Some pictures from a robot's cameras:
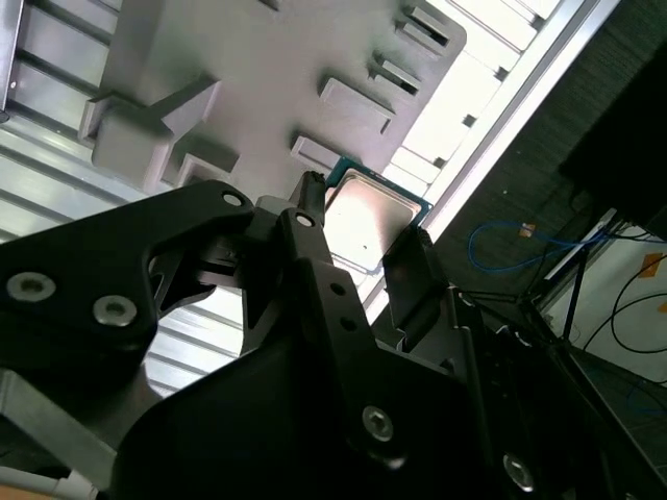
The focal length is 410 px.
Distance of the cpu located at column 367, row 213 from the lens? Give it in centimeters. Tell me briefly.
It's 14.4 cm away.

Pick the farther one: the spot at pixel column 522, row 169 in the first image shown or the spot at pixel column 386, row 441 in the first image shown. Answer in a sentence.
The spot at pixel column 522, row 169 in the first image shown, it's more distant.

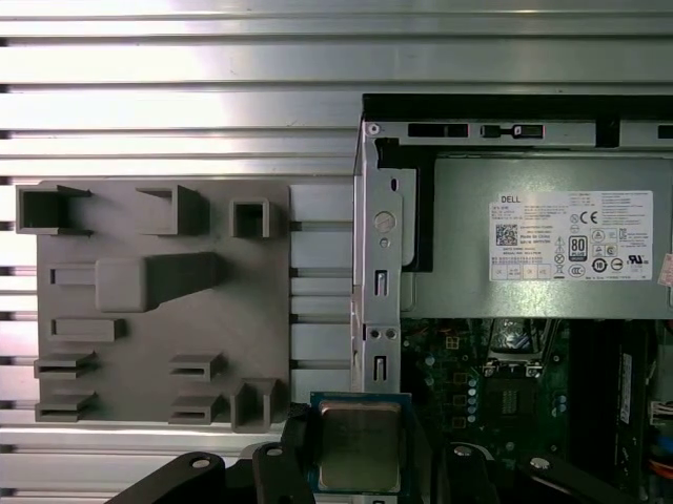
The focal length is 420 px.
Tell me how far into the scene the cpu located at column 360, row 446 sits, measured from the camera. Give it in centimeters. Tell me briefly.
Its depth is about 14.7 cm.

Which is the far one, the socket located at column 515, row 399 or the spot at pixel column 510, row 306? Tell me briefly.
The socket located at column 515, row 399 lies farther out.

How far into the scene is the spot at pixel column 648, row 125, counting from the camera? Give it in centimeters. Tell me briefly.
It's 18.4 cm away.

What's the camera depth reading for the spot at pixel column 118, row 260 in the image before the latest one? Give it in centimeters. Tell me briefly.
7.4 cm, roughly.

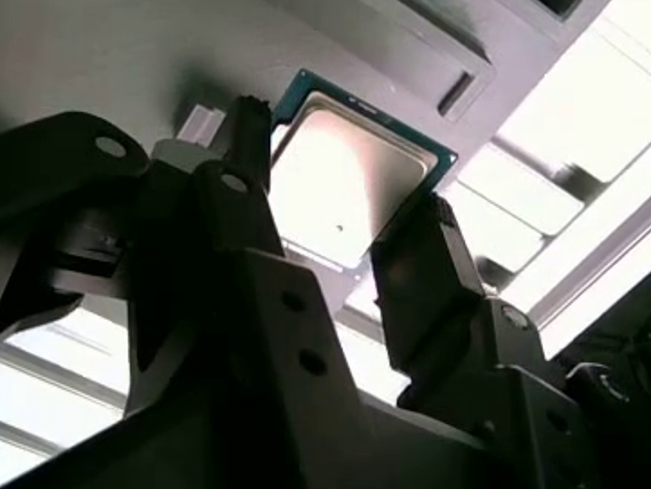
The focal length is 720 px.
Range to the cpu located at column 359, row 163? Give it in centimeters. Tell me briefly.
I'd estimate 14.5 cm.

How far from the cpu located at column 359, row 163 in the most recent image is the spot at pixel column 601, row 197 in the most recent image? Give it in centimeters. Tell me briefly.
Looks like 10.9 cm.

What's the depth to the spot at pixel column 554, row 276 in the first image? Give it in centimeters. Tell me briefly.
Maybe 114.5 cm.

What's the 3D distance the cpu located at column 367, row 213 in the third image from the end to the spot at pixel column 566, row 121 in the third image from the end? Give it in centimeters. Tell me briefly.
It comes to 126.9 cm.

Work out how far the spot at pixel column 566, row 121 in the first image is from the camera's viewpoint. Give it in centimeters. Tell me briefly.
Roughly 117.1 cm from the viewpoint.

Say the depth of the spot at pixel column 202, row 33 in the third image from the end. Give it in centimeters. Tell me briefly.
The depth is 28.3 cm.

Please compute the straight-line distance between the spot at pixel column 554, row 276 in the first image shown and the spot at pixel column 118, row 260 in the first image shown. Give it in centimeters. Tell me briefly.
I'd say 126.1 cm.

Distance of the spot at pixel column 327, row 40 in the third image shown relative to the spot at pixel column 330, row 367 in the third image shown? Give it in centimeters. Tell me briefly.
My estimate is 11.9 cm.

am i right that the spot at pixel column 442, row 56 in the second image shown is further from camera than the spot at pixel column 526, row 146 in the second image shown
Yes

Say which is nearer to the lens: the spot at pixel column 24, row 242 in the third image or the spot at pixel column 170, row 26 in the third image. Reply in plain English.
The spot at pixel column 24, row 242 in the third image, by the look of it.

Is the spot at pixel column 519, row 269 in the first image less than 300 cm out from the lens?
Yes

